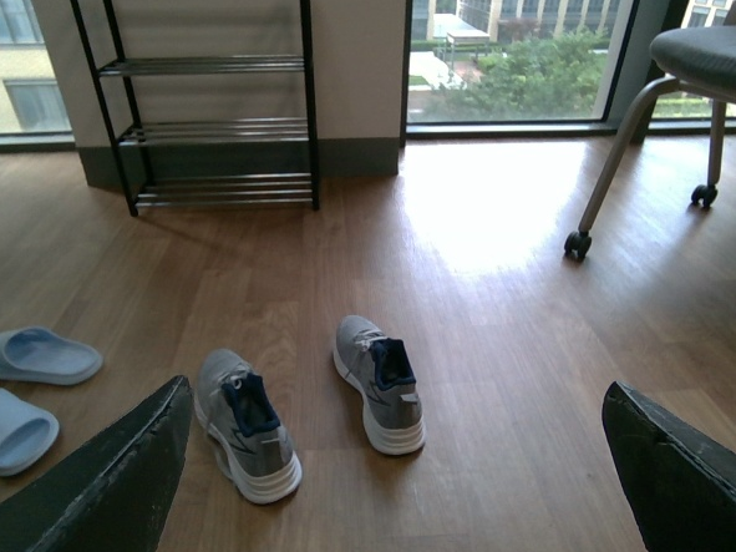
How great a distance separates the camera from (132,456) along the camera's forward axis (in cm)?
7.5

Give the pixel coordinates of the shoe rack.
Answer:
(214, 132)

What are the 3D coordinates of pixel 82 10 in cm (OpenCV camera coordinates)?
(-69.0, -64.3, 118.3)

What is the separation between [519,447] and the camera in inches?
27.25

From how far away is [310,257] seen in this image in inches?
44.48

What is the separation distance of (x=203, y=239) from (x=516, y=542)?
0.934 metres

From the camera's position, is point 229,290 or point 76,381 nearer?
point 76,381

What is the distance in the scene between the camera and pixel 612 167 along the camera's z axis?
105.4 cm

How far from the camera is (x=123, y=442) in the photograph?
7.5 cm

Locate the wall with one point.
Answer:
[351,52]

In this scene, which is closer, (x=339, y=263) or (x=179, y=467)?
(x=179, y=467)

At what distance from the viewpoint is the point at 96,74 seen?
120.6 centimetres

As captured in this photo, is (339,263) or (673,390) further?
(339,263)

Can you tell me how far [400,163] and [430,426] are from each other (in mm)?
1094

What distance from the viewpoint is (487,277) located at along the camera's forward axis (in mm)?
1064

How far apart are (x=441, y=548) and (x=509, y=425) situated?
0.718ft

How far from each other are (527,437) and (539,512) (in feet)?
0.376

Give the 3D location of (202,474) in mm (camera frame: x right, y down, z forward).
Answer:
(-223, 267, 657)

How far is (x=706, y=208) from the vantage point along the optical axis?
136.4 cm
